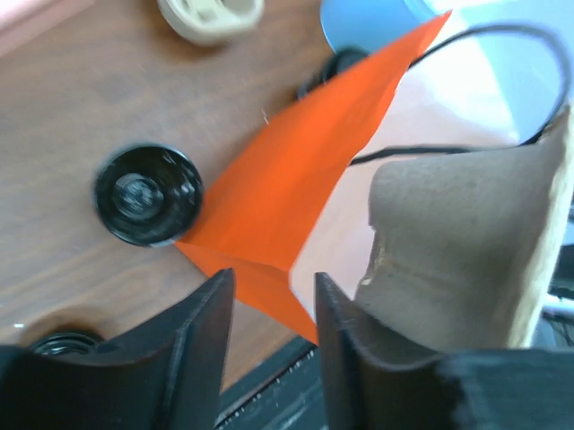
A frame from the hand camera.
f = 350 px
the lidless black cup at (148,187) fingertip range: 25.7 centimeters
